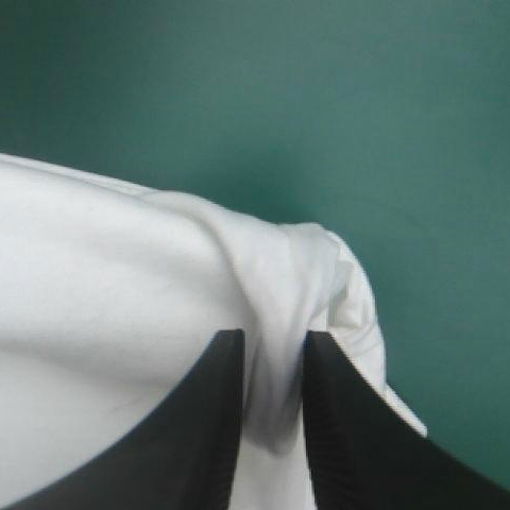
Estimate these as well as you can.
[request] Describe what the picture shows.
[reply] Two dark gripper fingers are at a bunched-up fold of white fabric lying on a dark green surface.
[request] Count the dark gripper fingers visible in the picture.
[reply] Two
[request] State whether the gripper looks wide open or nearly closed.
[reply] Nearly closed
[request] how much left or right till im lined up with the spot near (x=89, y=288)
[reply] 2.0 in to the left
